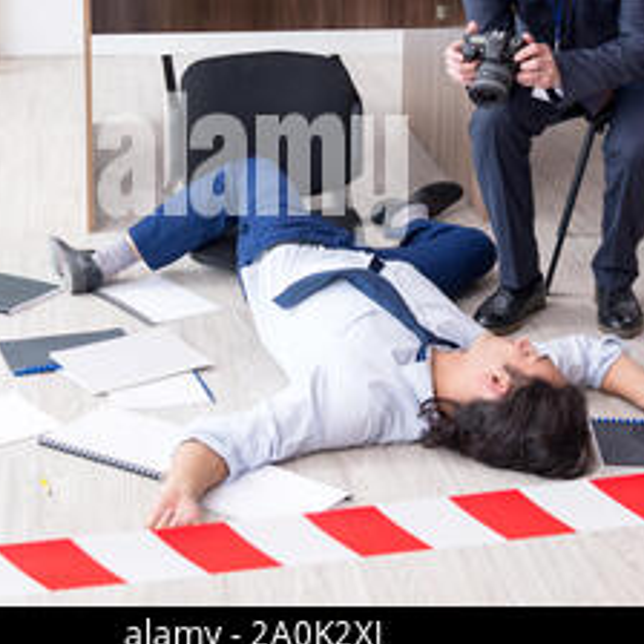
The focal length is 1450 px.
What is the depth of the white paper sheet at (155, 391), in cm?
269.7
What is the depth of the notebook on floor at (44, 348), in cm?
286.9
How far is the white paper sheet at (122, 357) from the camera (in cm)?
281.3
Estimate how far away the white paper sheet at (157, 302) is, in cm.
313.5
